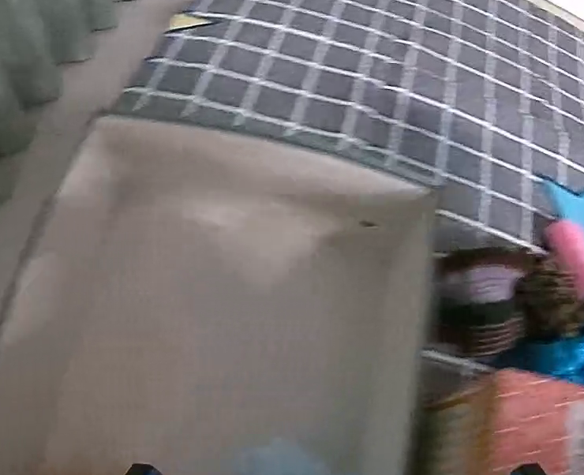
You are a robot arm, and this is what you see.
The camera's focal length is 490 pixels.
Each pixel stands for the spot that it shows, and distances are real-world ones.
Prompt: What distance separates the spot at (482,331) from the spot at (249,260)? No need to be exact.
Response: ~16 cm

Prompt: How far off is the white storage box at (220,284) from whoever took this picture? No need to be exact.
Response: ~32 cm

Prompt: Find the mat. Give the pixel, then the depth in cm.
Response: (425,64), 45 cm

